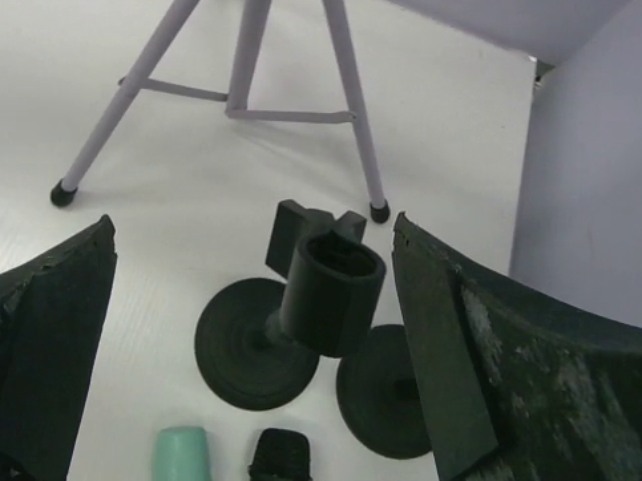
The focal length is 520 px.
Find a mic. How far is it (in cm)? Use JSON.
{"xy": [281, 456], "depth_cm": 39.0}
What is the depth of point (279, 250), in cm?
29.5
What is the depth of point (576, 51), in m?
0.62
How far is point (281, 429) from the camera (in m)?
0.41
